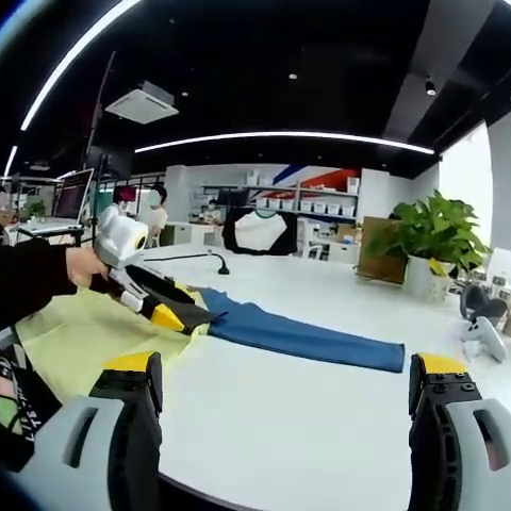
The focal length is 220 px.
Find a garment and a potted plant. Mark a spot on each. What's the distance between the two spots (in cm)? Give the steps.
Garment: at (253, 233), depth ≈ 135.6 cm
Potted plant: at (433, 229), depth ≈ 57.6 cm
Offset across the image ≈ 65.0 cm
Depth offset = 135.6 - 57.6 = 78.0 cm
Straight-line distance = √(offset across the image² + depth offset²) = √(65.0² + 78.0²) = 101.5 cm
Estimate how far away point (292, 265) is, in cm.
100.0
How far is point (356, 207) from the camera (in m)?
5.05
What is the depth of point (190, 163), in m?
5.74
